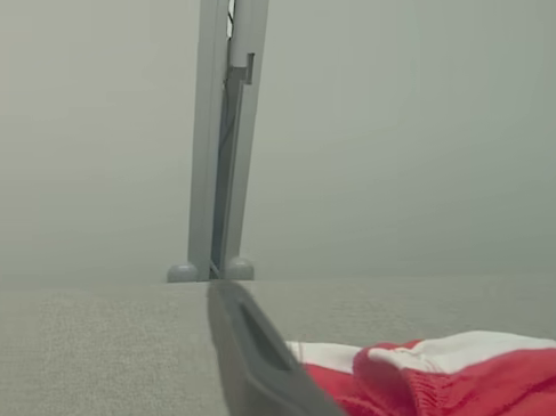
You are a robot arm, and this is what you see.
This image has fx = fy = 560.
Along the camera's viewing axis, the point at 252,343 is 9.1 cm out.
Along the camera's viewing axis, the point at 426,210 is 81.7 cm out.
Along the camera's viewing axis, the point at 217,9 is 64.6 cm out.
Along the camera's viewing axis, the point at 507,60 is 76.1 cm out.
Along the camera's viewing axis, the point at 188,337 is 37.0 cm out.
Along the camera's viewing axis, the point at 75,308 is 39.5 cm out.
